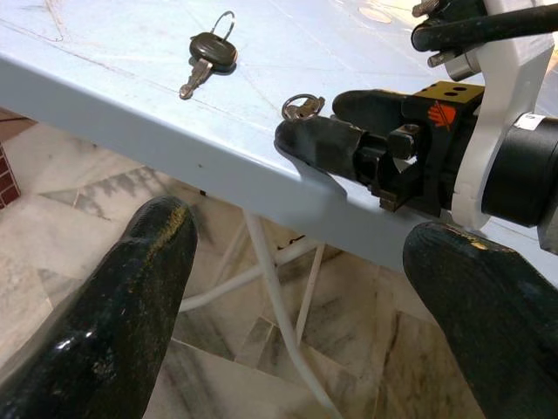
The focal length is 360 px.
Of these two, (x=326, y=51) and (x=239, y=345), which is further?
(x=239, y=345)

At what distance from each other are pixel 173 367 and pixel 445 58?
0.830 m

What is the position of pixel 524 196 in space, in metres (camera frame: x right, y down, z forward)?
(0.096, -0.004, 0.136)

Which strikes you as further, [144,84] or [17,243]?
[17,243]

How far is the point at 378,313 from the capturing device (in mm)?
963

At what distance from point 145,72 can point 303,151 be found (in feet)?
0.397

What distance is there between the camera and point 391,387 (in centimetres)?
85.4

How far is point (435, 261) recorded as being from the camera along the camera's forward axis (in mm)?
87

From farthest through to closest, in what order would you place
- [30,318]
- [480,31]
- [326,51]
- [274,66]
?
[30,318], [326,51], [274,66], [480,31]

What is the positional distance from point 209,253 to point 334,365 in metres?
0.423

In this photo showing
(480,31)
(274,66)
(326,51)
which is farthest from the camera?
(326,51)

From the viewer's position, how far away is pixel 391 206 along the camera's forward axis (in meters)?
0.167

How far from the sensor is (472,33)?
0.114 metres

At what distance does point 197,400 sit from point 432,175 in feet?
2.584

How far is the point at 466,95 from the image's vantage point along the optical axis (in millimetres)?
150

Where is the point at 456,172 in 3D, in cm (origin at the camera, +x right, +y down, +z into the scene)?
(7.6, -1.5, 15.0)

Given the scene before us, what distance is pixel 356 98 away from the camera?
213 millimetres

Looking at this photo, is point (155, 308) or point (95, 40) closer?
point (155, 308)

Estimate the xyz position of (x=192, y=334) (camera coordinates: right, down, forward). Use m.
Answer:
(-0.205, 0.299, 0.832)

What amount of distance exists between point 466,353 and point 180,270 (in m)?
0.068

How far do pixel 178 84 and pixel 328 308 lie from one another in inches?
32.09

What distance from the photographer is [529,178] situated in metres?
0.133

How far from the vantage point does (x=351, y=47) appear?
0.364 m
